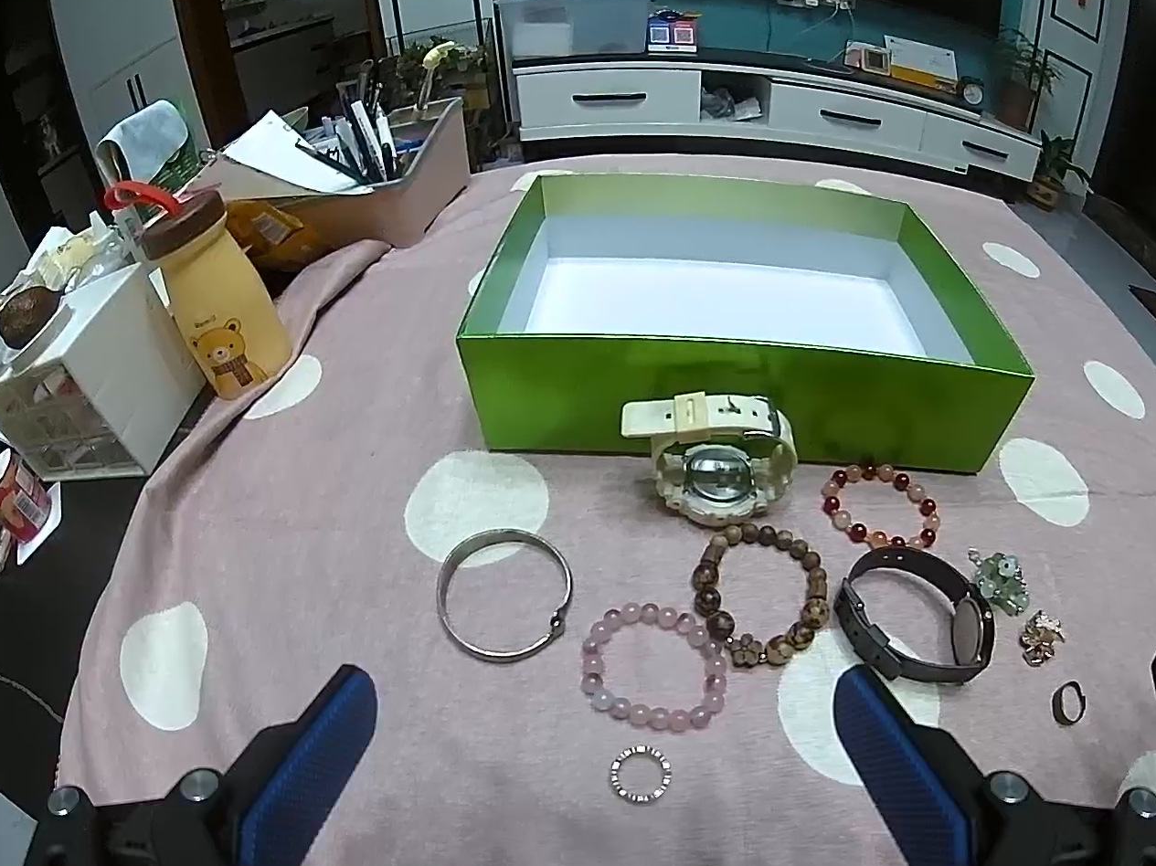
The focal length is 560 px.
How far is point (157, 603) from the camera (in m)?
0.233
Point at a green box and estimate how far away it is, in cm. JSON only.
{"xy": [778, 277], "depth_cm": 37.9}
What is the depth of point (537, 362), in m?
0.236
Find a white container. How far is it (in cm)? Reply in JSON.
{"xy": [123, 413], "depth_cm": 26.5}
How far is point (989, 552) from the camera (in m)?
0.237
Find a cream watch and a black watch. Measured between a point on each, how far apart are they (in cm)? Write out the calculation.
Cream watch: at (722, 454), depth ≈ 25.8 cm
Black watch: at (970, 631), depth ≈ 19.5 cm
Difference in the image plane ≈ 12.5 cm
Depth difference = 25.8 − 19.5 = 6.3 cm
Total distance = √(difference in the image plane² + depth difference²) = √(12.5² + 6.3²) = 14.0 cm
